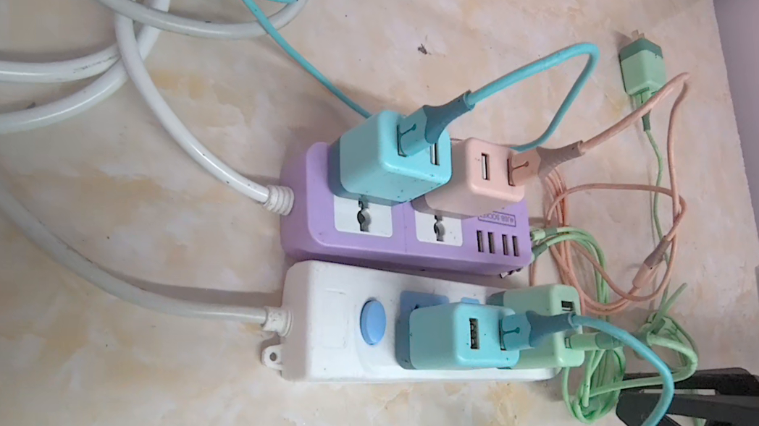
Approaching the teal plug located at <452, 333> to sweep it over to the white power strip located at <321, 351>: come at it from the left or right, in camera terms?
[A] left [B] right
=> [B]
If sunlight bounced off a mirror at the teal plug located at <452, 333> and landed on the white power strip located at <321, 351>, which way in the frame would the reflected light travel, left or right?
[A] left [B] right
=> [A]
